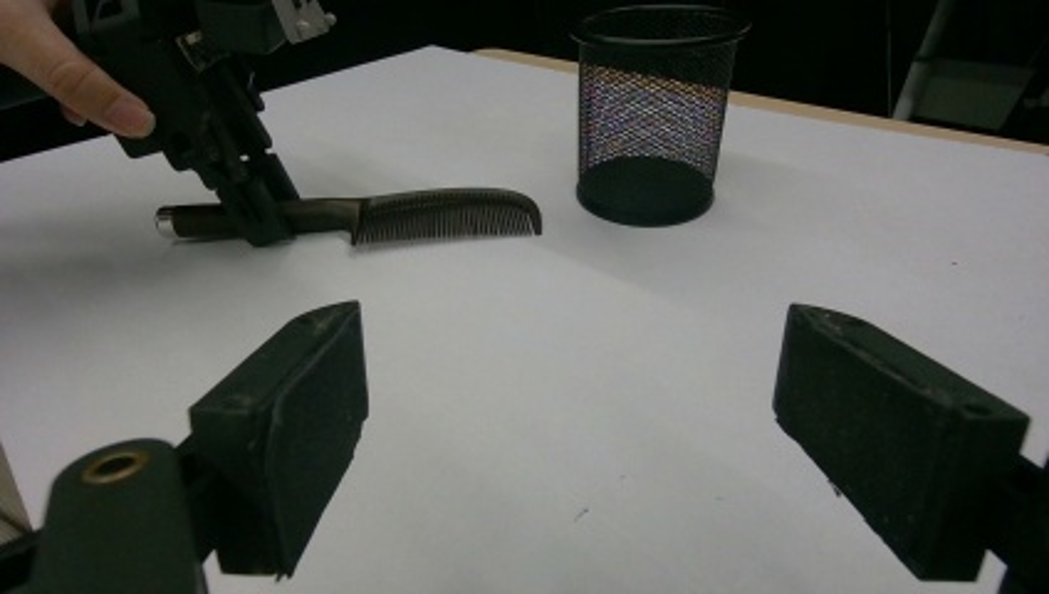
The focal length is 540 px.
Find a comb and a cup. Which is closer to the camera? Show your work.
Comb: pixel (449, 214), depth ~ 31.3 cm
Cup: pixel (656, 50), depth ~ 24.2 cm
Comparison: 24.2 < 31.3
Answer: cup
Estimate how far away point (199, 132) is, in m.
0.251
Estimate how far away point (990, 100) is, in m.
1.287
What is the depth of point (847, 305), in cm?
24.0
